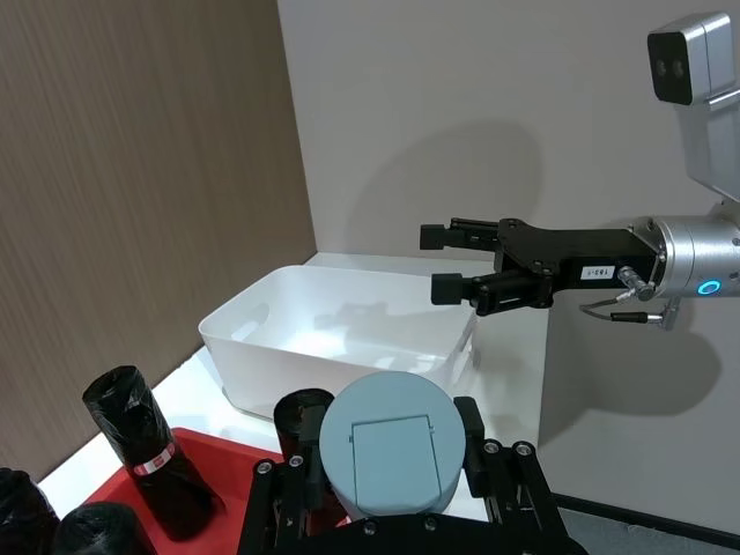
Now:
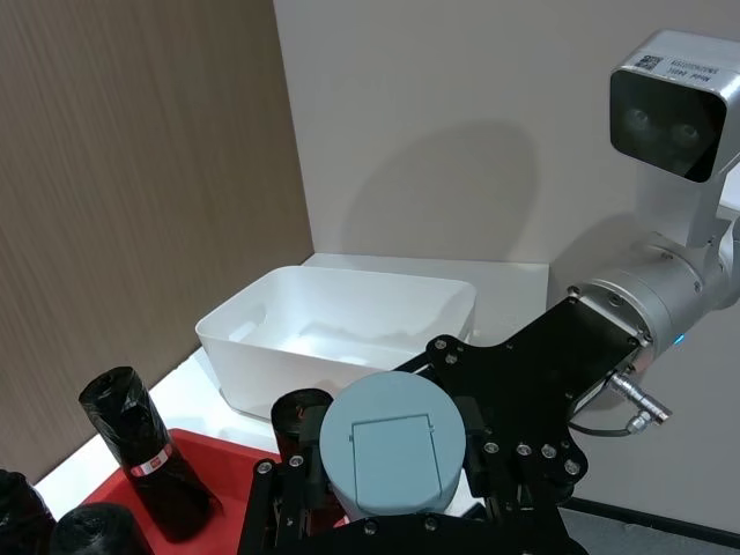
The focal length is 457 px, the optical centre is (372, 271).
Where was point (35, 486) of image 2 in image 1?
[38, 484]
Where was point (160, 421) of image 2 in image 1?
[163, 420]
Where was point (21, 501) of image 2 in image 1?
[25, 499]
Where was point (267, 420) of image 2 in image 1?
[270, 419]
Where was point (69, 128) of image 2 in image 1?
[74, 127]
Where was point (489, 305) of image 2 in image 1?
hidden
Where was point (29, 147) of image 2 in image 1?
[33, 146]
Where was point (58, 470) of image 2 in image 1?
[61, 468]
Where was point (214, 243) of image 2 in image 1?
[217, 242]
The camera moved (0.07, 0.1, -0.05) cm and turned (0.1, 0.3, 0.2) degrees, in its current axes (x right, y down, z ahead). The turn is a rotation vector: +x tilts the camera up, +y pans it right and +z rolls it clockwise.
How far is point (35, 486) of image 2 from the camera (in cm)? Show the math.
Match in image 1: (38, 484)
Lens distortion: small
Without the rotation = (38, 484) rotated by (-0.1, -0.3, -0.2) degrees = (35, 487)
Shift in y = 487 − 486 = 1 px, too small to triangulate
Depth by eye ≈ 48.5 cm
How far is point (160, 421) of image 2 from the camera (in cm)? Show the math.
Match in image 1: (163, 420)
Lens distortion: small
Without the rotation = (163, 420) rotated by (-0.1, -0.3, -0.2) degrees = (161, 422)
Shift in x = 161 − 160 = 1 px, too small to triangulate
Depth by eye ≈ 37.7 cm
